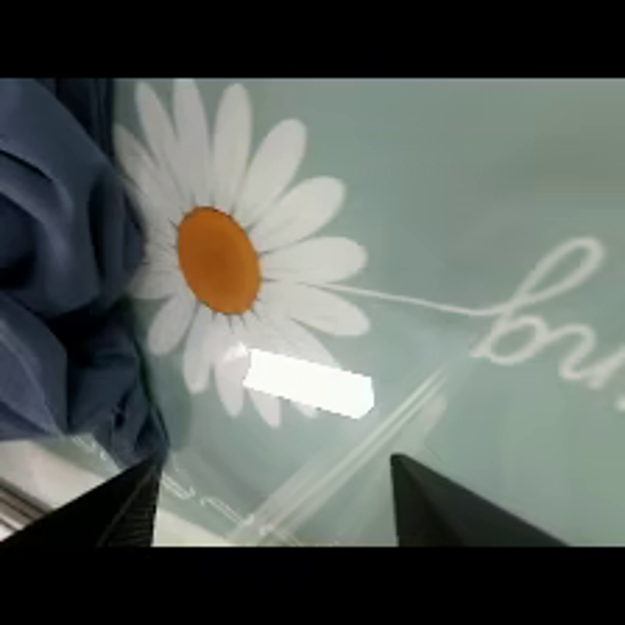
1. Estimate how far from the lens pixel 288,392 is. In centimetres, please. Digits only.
23.9
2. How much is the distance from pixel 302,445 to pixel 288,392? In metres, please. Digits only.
0.023
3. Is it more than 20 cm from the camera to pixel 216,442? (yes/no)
yes
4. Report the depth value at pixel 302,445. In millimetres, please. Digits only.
248
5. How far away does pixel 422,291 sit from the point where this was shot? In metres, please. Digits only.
0.185
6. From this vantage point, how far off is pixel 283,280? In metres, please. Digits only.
0.217
